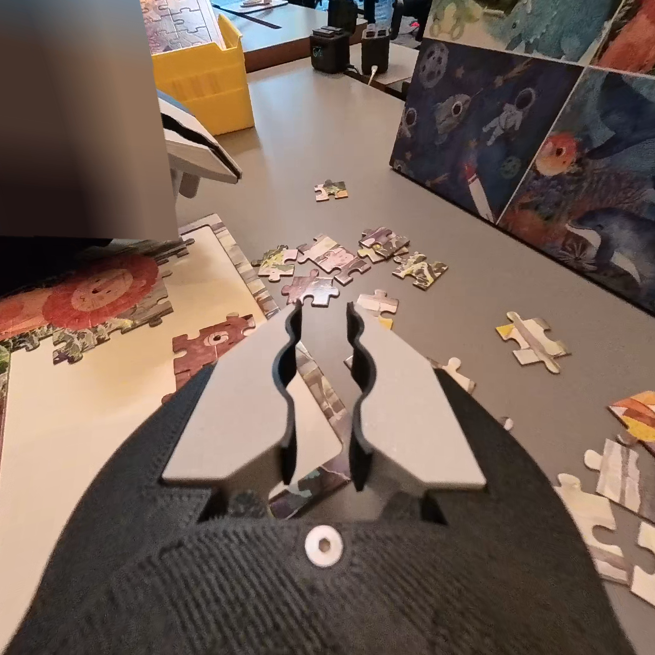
[INFO] depth to the tray @ [77, 422] (inches): 7.9
[INFO] point [336, 561] depth value (inches): 1.9
[INFO] depth excess of the yellow bin @ [204, 79] over point [361, 350] (inches): 12.1
[INFO] camera range to point [110, 370] (inches): 8.8
[INFO] Euclidean the tray @ [77, 422]–point [339, 348] (inches): 7.1
[INFO] point [339, 348] minus point [644, 579] depth (inches): 3.4
[INFO] point [644, 579]–the yellow bin @ [204, 79] distance (inches): 23.3
